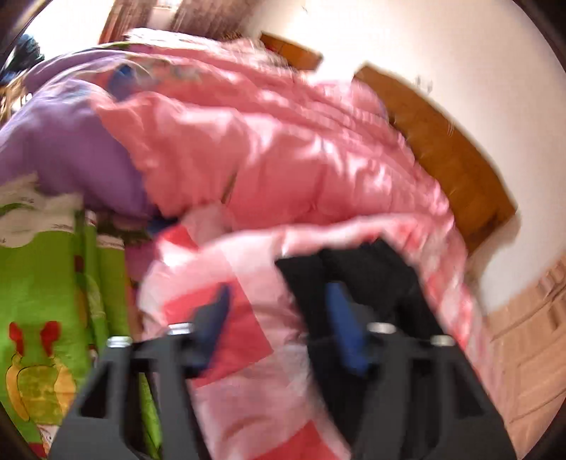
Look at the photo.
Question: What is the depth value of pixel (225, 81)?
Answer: 390mm.

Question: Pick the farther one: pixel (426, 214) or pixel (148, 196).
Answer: Pixel (426, 214).

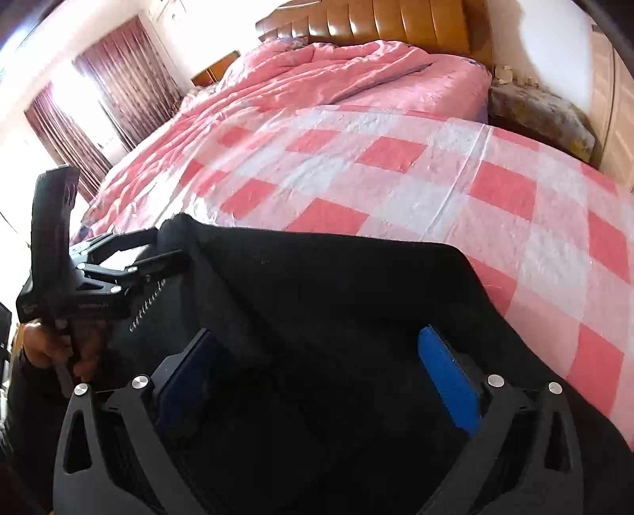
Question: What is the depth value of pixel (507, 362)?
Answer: 78mm.

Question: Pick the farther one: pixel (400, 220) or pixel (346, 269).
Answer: Pixel (400, 220).

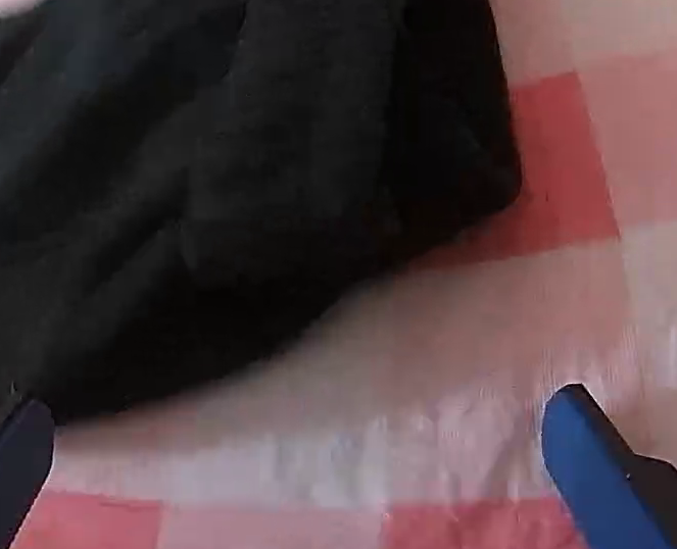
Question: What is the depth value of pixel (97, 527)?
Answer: 144mm.

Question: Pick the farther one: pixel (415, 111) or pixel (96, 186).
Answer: Pixel (96, 186).

